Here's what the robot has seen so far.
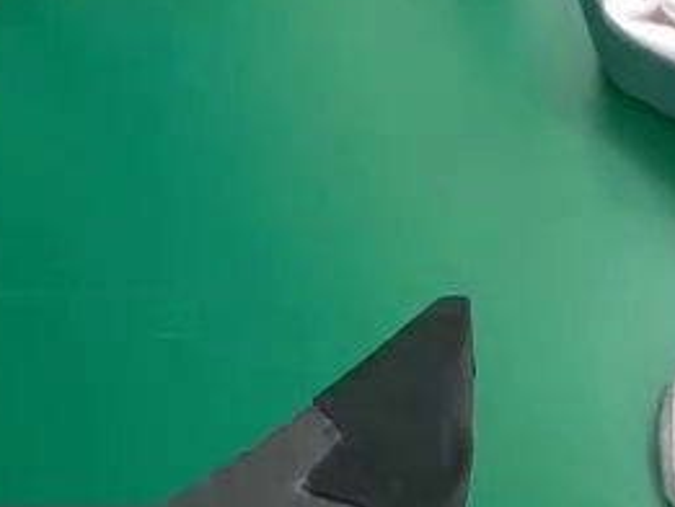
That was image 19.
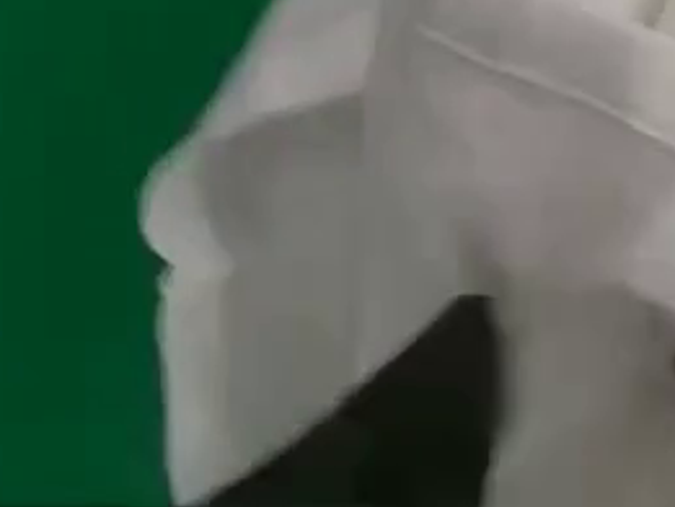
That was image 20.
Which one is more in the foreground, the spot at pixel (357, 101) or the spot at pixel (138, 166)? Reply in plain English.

That would be the spot at pixel (357, 101).

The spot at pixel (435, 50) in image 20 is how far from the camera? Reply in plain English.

The spot at pixel (435, 50) in image 20 sits about 11.0 cm away.

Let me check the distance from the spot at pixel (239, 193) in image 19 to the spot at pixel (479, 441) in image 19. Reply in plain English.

approx 21.6 cm

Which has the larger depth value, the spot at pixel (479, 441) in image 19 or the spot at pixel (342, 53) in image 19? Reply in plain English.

The spot at pixel (342, 53) in image 19 is further away.

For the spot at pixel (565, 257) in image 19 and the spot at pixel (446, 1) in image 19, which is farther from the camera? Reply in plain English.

The spot at pixel (446, 1) in image 19 sits farther back.

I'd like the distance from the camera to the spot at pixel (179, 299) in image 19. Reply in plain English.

Close to 51.8 cm.

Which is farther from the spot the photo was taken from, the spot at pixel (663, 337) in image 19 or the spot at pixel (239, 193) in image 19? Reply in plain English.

the spot at pixel (239, 193) in image 19

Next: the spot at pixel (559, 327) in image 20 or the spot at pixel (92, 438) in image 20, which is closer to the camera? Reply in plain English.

The spot at pixel (559, 327) in image 20 is in front.

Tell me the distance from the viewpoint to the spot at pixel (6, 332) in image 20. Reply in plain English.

Its depth is about 17.6 cm.

